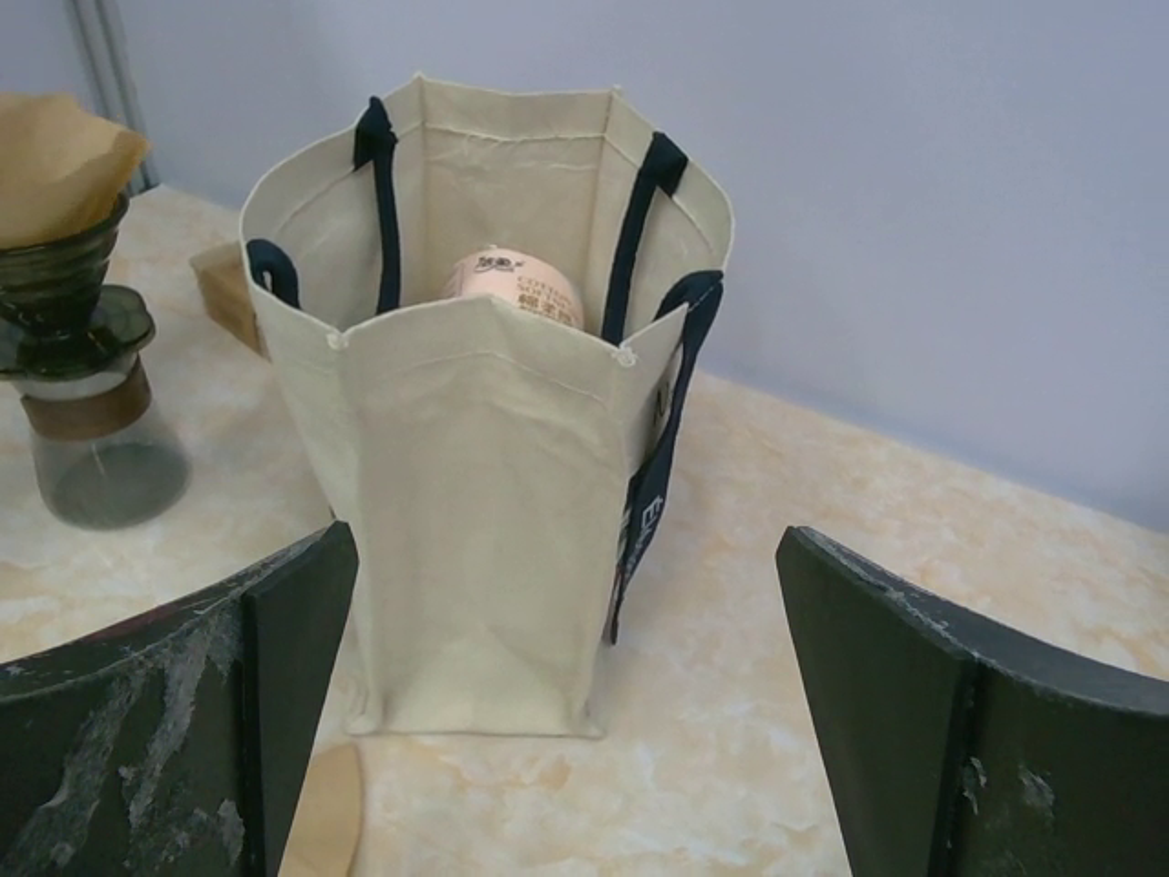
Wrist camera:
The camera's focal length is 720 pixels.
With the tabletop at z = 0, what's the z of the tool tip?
11.4in

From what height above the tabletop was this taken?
15.9in

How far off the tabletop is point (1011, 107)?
11.4in

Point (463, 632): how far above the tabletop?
2.1in

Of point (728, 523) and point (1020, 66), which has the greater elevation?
point (1020, 66)

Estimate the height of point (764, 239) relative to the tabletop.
5.6in

